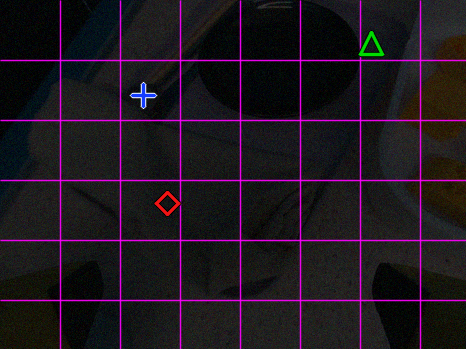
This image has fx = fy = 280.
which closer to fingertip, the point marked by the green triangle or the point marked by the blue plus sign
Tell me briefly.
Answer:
The point marked by the blue plus sign is closer.
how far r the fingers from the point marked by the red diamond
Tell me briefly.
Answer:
Something like 11.8 cm.
